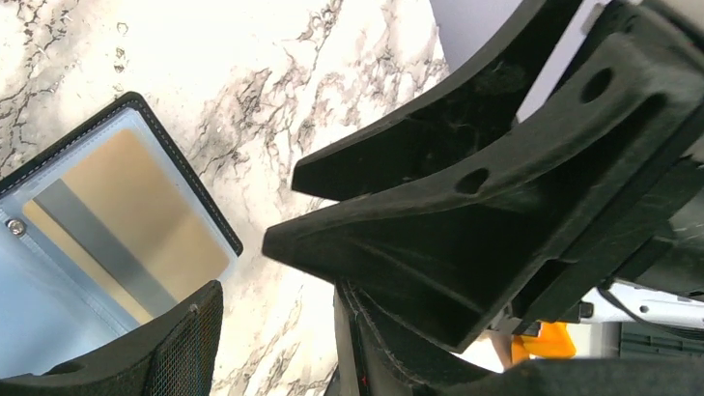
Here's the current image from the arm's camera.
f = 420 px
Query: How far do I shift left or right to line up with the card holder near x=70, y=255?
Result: 3.3 inches left
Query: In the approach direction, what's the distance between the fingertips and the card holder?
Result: 0.8 inches
